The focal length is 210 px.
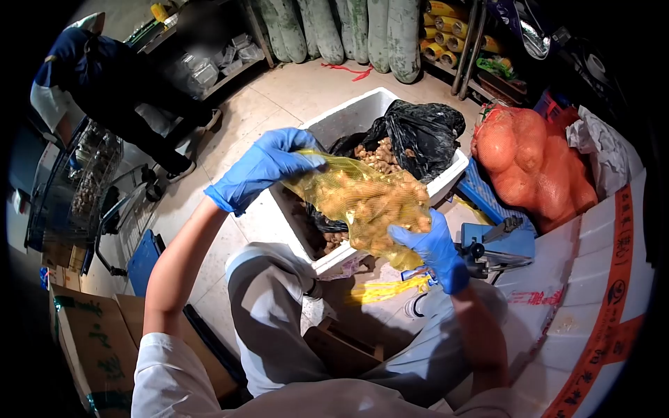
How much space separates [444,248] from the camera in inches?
9.67

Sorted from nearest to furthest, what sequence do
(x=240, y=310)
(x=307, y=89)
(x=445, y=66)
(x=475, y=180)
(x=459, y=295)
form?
(x=459, y=295) → (x=240, y=310) → (x=475, y=180) → (x=445, y=66) → (x=307, y=89)

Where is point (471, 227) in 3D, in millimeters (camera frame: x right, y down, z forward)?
(395, 38, 520)

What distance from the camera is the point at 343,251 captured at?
1.745ft

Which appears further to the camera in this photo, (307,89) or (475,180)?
(307,89)

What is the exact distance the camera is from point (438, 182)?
0.55 meters

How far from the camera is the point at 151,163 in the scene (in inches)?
47.95

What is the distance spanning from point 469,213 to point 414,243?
0.73m

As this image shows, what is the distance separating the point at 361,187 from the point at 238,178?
13.6 centimetres

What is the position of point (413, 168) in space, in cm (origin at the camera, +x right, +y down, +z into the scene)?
(29.0, -16.6, 72.2)

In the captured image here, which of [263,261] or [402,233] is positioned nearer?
[402,233]

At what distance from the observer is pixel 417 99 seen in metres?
1.08

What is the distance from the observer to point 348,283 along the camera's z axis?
778 millimetres

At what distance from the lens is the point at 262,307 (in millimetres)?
345

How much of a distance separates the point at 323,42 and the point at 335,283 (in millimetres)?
1470

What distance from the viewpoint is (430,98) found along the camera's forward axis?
1.08 m

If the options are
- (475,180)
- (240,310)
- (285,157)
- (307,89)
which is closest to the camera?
(285,157)

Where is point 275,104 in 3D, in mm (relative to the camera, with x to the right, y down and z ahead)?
(-369, -697, 1202)

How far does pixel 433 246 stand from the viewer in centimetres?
24.3

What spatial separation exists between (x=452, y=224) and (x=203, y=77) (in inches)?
67.42

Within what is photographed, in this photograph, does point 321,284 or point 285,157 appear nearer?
point 285,157

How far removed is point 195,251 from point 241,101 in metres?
1.41

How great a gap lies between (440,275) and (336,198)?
17.3 centimetres
